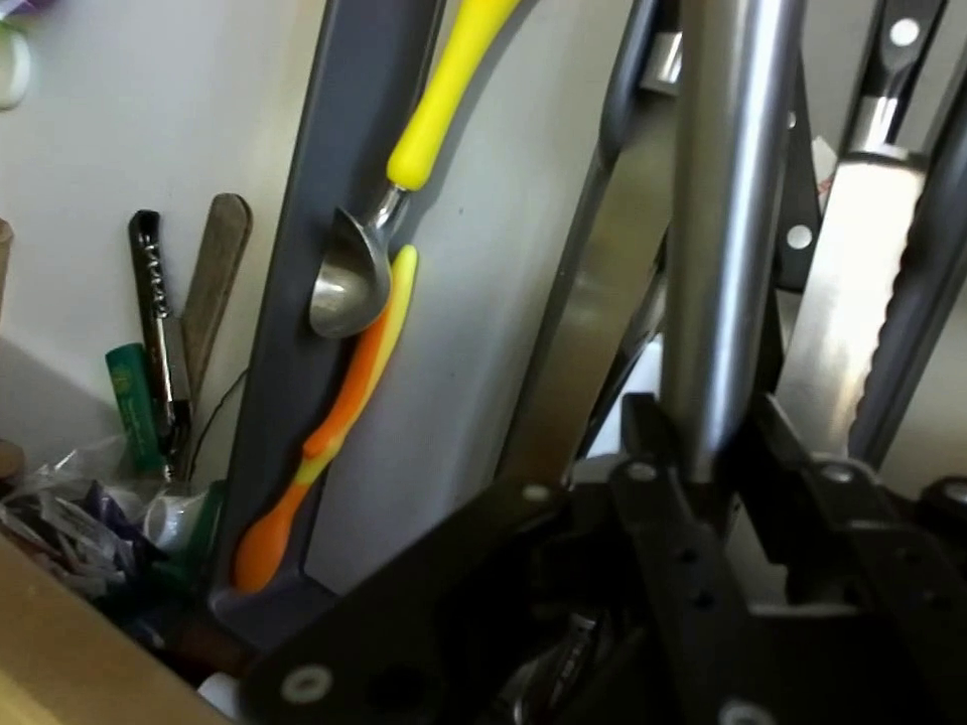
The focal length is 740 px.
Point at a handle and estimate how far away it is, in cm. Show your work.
Position in the image: (882, 84)
Edges: (865, 64), (915, 82)
Span in the image = √((915 - 865)² + (82 - 64)²) = 53 px
Physical span ≈ 1.5 cm
Distance = focal length × physical span / span in the image = 740 × 1.5 / 53 = 20.9 cm
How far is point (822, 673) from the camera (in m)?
0.086
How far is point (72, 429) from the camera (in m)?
0.451
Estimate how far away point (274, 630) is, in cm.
33.0
